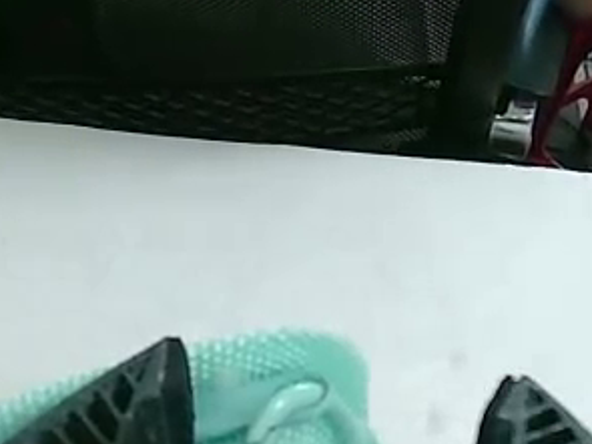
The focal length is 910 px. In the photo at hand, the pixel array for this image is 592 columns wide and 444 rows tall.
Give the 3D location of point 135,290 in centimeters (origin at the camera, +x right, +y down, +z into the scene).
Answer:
(-5.3, 2.3, 29.8)

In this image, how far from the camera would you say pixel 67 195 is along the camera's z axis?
315 millimetres

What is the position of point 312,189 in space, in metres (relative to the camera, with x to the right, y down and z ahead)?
(0.006, -0.011, 0.322)

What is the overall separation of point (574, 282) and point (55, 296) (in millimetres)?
171

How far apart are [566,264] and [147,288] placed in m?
0.14

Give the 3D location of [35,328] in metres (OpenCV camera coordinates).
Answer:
(-0.085, 0.035, 0.289)

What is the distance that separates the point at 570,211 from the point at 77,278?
0.554ft

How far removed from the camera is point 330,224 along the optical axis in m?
0.32

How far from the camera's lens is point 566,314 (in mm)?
303

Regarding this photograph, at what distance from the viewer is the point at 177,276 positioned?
30.2 centimetres

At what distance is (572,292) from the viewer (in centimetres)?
30.7

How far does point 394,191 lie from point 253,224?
5.1 cm

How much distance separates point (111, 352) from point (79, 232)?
0.05 m

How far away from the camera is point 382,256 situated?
310mm

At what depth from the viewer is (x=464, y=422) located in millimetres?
283

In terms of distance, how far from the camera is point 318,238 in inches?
12.28

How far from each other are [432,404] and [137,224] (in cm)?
11.4

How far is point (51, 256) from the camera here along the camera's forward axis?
0.30 metres
